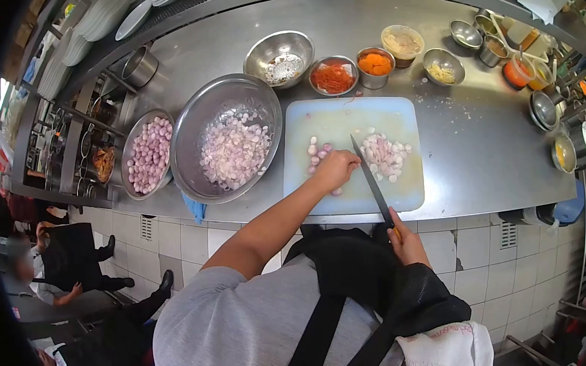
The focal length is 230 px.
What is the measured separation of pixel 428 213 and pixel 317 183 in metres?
0.337

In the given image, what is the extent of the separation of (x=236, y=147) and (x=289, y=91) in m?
0.298

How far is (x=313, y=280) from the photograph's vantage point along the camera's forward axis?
24.8 centimetres

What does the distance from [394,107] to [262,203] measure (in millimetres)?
476

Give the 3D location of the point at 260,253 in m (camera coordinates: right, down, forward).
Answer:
(-0.065, 0.131, 0.414)

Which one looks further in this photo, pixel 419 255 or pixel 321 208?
pixel 321 208

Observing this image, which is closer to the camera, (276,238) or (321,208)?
(276,238)

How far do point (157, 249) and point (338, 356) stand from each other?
2050 mm

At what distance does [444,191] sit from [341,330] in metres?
0.560

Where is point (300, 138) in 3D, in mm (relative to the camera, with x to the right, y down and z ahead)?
(20, -126, 642)

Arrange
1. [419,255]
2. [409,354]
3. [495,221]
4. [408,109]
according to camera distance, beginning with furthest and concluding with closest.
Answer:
[495,221] → [408,109] → [419,255] → [409,354]

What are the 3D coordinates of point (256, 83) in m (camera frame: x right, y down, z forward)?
(-0.108, -0.266, 0.575)

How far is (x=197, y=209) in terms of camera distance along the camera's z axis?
0.697 m

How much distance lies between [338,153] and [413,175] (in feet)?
0.739

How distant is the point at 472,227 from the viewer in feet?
3.939

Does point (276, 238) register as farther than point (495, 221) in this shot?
No

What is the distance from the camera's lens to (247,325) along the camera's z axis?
174 millimetres

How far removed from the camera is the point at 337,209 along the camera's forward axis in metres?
0.607

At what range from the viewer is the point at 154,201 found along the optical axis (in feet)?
3.887

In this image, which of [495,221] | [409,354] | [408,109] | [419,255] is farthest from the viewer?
[495,221]

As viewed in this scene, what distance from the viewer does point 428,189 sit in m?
0.568

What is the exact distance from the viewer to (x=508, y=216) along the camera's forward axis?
110.0 cm

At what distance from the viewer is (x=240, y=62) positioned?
2.509 ft
